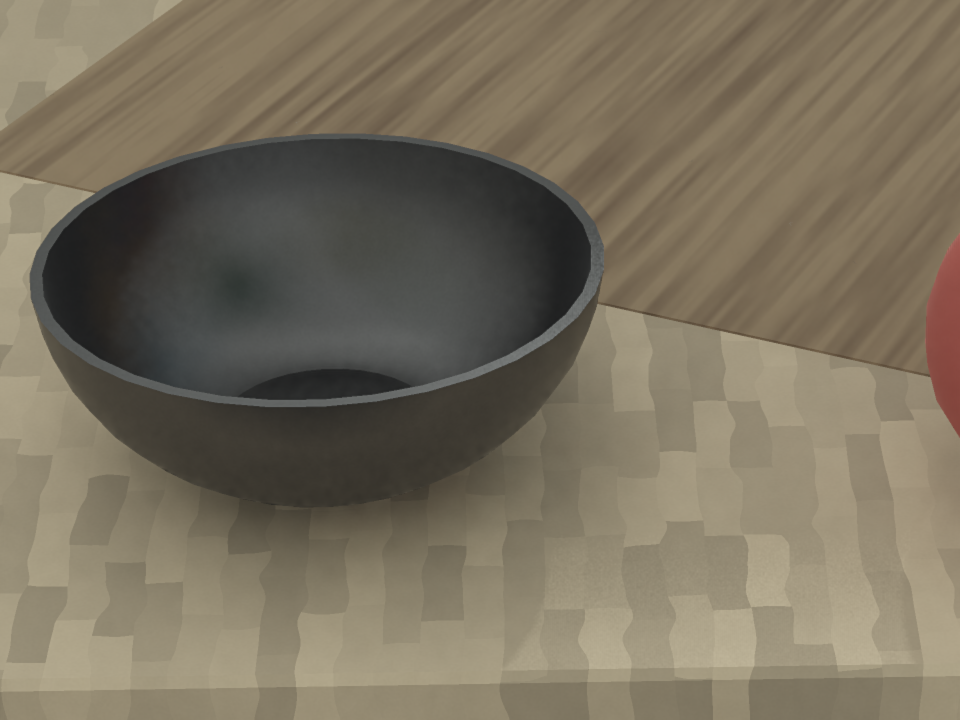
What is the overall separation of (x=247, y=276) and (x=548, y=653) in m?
0.160

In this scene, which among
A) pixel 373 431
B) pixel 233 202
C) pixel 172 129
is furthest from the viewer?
pixel 172 129

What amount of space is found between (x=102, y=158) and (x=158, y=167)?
11.7 cm

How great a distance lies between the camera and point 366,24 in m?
1.020

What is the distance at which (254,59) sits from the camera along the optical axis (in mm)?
1000

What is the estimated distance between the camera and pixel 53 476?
0.800 m

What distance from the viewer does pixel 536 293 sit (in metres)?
0.819

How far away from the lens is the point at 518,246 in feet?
2.713

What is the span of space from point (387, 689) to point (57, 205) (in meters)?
0.247

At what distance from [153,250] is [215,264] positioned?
1.8 centimetres

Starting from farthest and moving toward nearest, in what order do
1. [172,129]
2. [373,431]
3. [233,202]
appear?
1. [172,129]
2. [233,202]
3. [373,431]

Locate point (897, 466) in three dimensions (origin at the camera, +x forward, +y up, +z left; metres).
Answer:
(0.794, -0.025, -0.099)

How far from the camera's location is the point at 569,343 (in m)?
0.762

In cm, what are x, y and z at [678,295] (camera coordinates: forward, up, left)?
(86.7, 1.7, -5.2)

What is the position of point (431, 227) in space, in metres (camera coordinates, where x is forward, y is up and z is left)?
(0.843, 0.033, 0.012)

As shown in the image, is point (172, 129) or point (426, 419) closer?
point (426, 419)

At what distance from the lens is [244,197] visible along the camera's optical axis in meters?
0.844

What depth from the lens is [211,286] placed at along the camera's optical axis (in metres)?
0.840

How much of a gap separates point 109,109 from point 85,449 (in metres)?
0.189

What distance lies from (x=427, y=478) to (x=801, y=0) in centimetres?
31.8

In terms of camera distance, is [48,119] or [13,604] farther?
[48,119]

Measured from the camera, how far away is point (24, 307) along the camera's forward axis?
872 mm

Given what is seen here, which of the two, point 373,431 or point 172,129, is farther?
point 172,129
